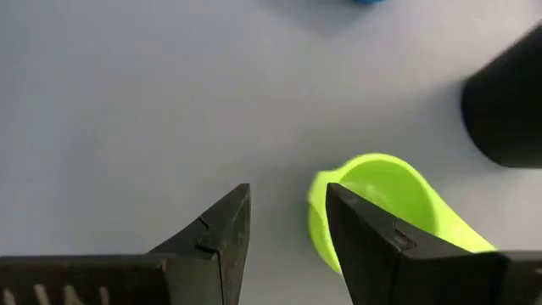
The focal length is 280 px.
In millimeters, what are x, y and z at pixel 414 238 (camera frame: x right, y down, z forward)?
(33, 20, 64)

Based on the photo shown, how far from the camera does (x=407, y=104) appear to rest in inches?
7.82

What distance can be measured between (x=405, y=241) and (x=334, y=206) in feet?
0.11

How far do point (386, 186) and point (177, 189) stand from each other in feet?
0.38

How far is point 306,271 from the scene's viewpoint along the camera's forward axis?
153mm

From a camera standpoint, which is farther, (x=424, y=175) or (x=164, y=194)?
(x=424, y=175)

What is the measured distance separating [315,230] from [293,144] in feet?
0.17

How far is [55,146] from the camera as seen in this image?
0.14 metres

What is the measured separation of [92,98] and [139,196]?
0.194ft

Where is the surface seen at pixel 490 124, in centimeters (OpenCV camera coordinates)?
(15.1, -1.9, 19.0)

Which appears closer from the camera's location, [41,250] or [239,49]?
[41,250]

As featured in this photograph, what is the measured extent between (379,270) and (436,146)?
0.16 meters

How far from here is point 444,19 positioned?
0.757 feet

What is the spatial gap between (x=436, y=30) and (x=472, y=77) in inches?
1.94

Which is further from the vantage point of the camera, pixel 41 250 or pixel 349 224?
pixel 41 250

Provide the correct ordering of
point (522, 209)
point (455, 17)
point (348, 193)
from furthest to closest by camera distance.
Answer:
point (455, 17)
point (522, 209)
point (348, 193)

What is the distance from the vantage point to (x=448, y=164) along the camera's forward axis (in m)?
0.20

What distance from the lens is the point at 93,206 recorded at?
5.34 inches

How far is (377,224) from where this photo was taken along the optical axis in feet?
0.23

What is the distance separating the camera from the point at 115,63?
0.15 meters

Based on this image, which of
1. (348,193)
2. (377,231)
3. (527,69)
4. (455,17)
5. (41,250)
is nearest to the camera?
(377,231)

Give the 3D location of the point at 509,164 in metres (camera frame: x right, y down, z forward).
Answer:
(0.171, 0.009, 0.198)

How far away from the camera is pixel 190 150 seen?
6.03 inches
